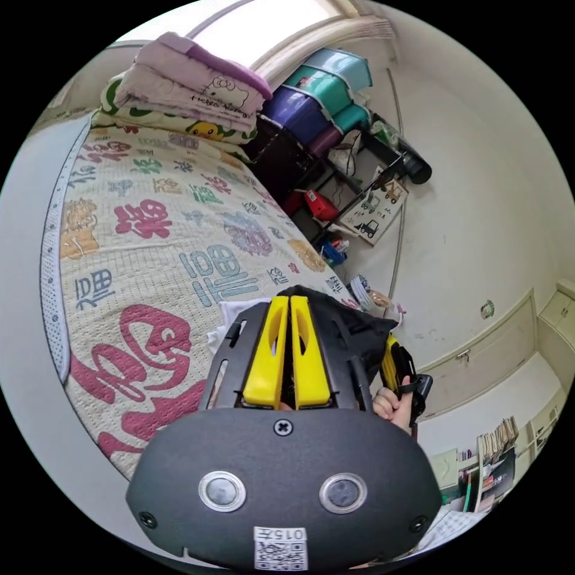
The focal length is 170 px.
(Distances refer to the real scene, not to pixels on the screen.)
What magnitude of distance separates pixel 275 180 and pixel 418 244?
2.07 meters

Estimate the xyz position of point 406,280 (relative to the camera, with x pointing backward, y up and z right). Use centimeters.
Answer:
(-208.8, 10.8, 169.0)

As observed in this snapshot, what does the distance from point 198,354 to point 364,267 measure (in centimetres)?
248.6

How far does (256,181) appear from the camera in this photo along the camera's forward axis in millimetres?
1203

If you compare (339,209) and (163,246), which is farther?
(339,209)

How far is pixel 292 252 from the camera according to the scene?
2.909 feet

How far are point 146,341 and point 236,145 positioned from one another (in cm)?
164.5

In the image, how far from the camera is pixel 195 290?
39.9 cm

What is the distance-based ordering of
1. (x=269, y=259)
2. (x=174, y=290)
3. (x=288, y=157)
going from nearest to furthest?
(x=174, y=290) < (x=269, y=259) < (x=288, y=157)

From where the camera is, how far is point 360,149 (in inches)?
72.15

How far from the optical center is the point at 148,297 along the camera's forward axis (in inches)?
11.87

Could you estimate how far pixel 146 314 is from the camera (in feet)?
0.93

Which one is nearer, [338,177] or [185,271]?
[185,271]

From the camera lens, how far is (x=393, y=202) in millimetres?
1891

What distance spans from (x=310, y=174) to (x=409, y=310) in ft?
7.90

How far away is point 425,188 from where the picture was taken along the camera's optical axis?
1655mm

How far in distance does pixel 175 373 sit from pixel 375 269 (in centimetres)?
256.7

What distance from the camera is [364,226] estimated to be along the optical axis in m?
2.12

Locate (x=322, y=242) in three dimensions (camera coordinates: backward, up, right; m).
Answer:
(-2.151, 0.587, 0.452)

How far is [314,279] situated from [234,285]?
0.49m

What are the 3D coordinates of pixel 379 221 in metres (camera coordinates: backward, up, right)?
(-2.063, 0.923, 1.267)

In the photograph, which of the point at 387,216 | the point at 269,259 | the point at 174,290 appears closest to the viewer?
the point at 174,290

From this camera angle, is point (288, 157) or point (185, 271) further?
point (288, 157)
